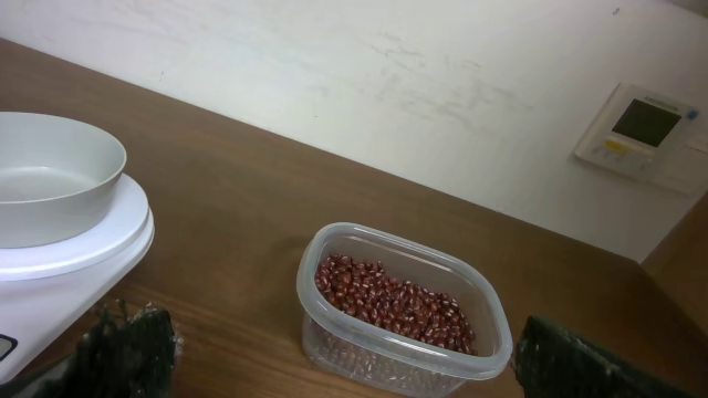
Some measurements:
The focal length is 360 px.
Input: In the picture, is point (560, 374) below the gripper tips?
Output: yep
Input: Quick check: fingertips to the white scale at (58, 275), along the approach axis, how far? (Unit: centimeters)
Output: 12.2 centimeters
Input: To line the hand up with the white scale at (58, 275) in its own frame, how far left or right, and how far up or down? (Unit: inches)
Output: left 7.8 inches / down 3.0 inches
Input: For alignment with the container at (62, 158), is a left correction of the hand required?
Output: yep
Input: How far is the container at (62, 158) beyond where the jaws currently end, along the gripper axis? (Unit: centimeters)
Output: 20.6 centimeters
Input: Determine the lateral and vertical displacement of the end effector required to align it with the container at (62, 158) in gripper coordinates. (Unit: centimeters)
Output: left 23.9 centimeters / down 2.1 centimeters
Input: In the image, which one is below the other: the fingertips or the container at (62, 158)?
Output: the fingertips
